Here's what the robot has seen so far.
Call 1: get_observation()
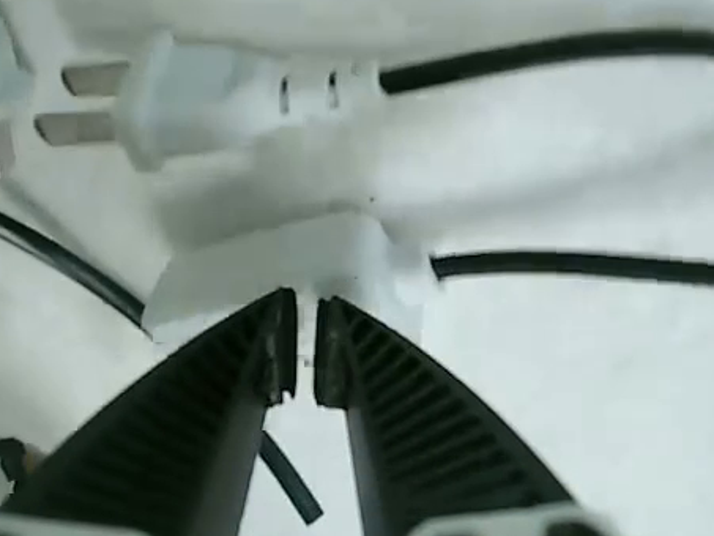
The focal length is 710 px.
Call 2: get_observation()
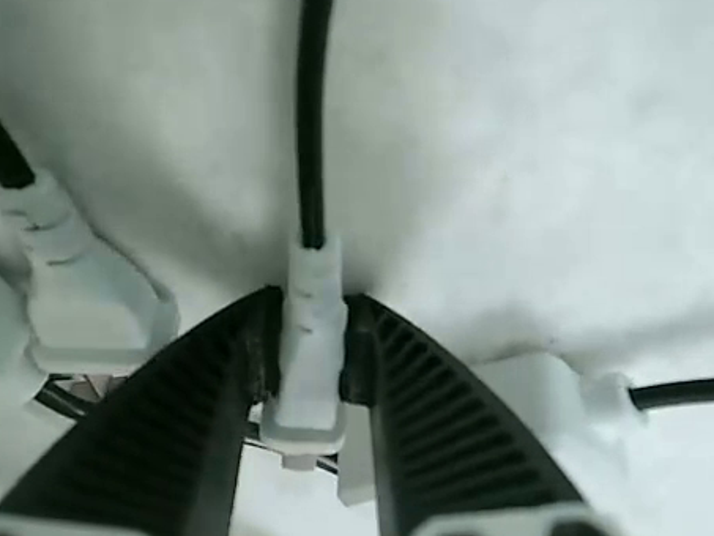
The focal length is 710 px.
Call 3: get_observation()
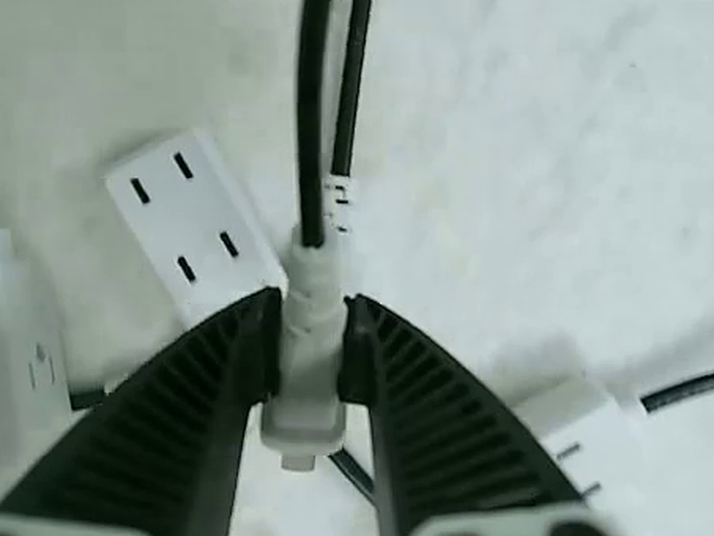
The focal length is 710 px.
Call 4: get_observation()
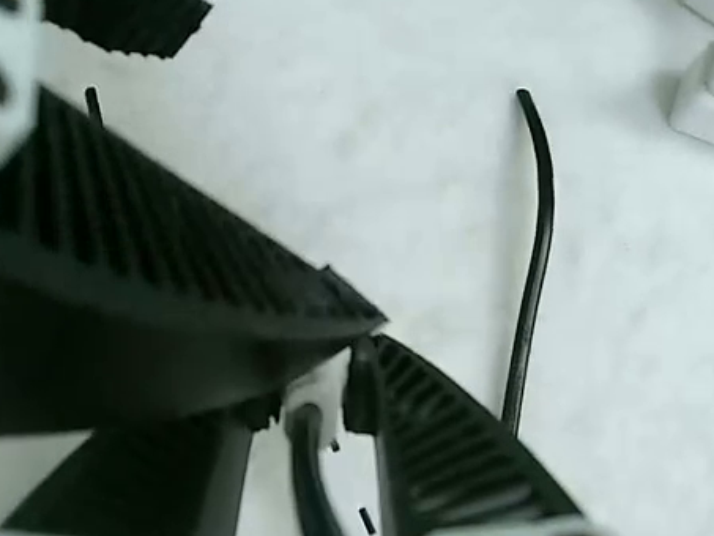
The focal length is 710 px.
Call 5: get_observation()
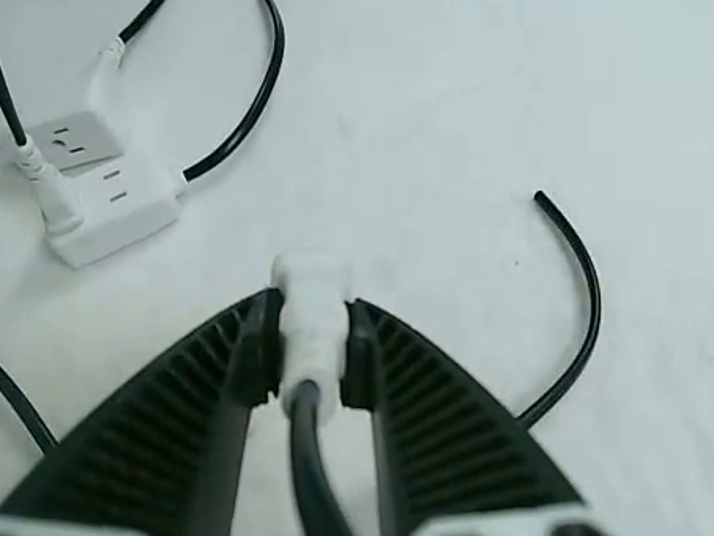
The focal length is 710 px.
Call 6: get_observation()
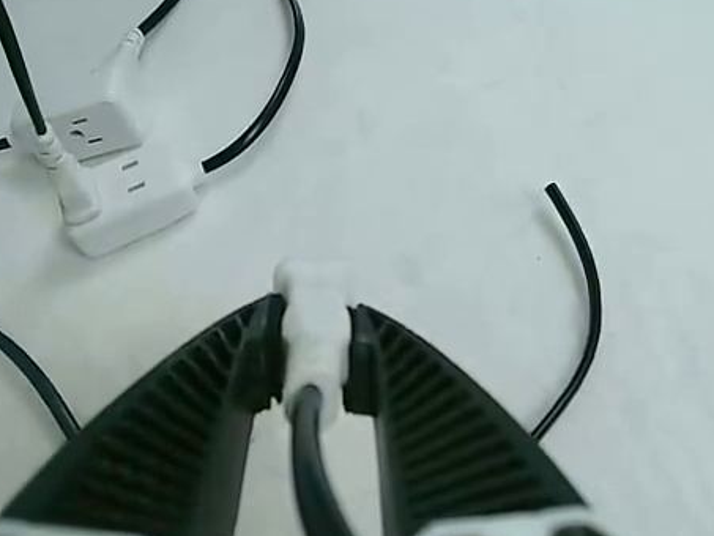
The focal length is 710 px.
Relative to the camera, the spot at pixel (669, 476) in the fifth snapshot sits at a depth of 0.212 m.
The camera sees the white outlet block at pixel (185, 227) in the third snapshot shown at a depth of 0.194 m.
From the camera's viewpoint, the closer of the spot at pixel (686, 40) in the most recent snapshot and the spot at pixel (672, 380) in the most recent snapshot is the spot at pixel (672, 380) in the most recent snapshot.
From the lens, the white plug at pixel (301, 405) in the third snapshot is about 0.125 m away.
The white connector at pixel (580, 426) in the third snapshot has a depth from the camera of 0.194 m.
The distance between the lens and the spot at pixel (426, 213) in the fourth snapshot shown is 0.239 m.
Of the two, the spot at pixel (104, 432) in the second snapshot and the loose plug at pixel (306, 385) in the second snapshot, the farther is the loose plug at pixel (306, 385) in the second snapshot.
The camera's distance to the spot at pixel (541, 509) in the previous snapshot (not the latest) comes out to 0.083 m.
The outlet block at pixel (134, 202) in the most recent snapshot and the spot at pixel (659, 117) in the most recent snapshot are 0.197 m apart.
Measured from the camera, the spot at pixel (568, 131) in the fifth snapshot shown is 0.272 m away.
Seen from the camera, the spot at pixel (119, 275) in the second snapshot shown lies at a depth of 0.112 m.
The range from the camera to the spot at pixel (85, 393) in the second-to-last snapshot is 0.254 m.
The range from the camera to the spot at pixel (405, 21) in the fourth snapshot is 0.266 m.
